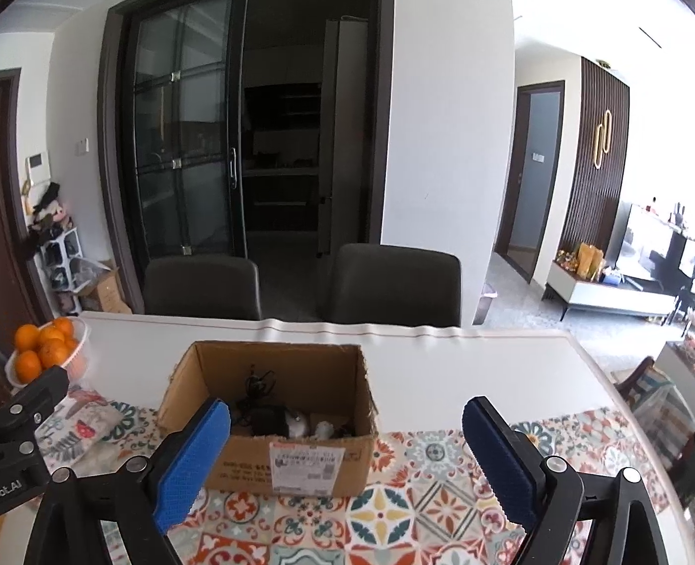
[INFO] farther item, point (x=594, y=293) vs point (x=525, y=152): Point (x=525, y=152)
[INFO] farther item, point (x=342, y=224) vs point (x=184, y=554): Point (x=342, y=224)
[INFO] farther item, point (x=380, y=516) vs point (x=368, y=167): Point (x=368, y=167)
[INFO] camera-to-point (x=106, y=160) distance: 4.0 feet
